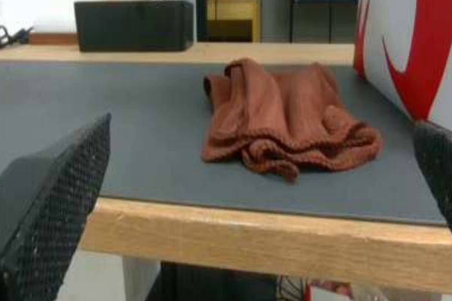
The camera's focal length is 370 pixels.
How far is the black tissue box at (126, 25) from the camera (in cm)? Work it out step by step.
Actual size: about 24.6 cm
Edge pixels: (76, 25), (193, 25)
Size in the image = 193 - 76 = 117 px
Distance from the camera = focal length * actual size / size in the image = 370 * 24.6 / 117 = 77.8 cm
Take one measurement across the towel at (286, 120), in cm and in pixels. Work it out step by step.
Actual size: about 12.9 cm
Edge pixels: (212, 116), (369, 126)
Size in the image = sqrt((369 - 212)^2 + (126 - 116)^2) = 157 px
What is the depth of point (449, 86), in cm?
26.1
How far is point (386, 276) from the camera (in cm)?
19.0
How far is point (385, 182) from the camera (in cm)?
23.3
